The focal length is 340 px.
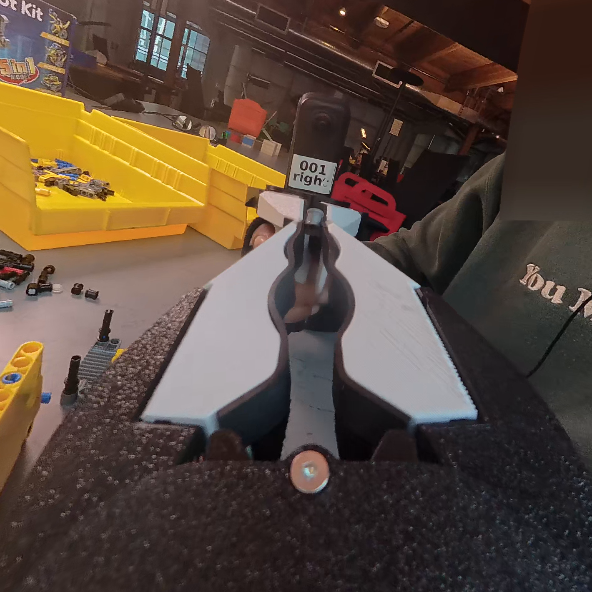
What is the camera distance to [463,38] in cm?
320.3

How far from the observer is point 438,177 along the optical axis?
1.219m

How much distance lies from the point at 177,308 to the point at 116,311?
0.768ft

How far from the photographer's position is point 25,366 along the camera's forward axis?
0.142 m

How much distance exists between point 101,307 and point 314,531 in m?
0.295

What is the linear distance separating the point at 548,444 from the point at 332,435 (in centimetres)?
21.2

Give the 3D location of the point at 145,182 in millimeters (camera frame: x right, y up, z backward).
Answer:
(-216, 169, -490)

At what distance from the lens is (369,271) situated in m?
0.101

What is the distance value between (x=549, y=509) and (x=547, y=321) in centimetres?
22.2

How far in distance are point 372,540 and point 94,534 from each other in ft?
0.123

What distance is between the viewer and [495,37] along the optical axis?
3176mm

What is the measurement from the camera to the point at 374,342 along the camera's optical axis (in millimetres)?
80

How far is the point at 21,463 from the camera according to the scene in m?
0.181

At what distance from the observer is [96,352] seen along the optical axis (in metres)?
0.242

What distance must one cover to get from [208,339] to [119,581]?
0.044 m

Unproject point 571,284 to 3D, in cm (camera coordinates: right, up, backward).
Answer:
(19.2, 0.9, -22.0)

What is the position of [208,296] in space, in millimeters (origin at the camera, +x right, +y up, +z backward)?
(-24, 1, -95)

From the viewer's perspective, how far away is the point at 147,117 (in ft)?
3.205
